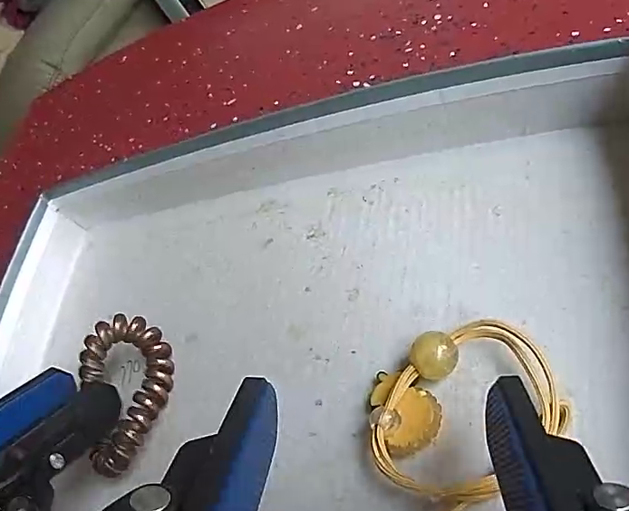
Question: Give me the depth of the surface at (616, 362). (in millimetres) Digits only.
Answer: 131

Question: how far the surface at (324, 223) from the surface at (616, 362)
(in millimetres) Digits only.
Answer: 116

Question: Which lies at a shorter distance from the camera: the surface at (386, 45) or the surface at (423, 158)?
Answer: surface at (423, 158)

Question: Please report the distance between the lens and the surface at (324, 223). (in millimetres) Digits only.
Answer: 207

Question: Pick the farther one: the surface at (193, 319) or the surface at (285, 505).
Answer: surface at (193, 319)

